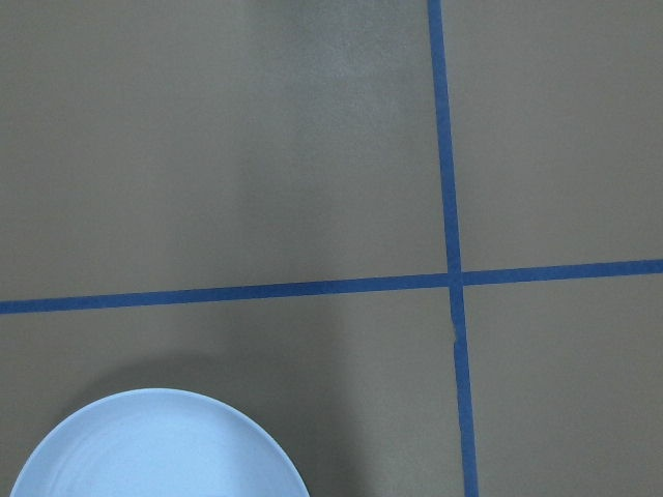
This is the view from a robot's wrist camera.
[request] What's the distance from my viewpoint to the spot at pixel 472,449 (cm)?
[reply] 34.2
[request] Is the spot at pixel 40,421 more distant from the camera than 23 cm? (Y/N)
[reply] Y
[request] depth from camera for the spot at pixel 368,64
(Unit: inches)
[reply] 14.3
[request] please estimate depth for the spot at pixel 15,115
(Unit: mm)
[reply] 380
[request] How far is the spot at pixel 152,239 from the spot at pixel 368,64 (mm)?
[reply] 212
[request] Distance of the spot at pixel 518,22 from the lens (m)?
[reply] 0.358
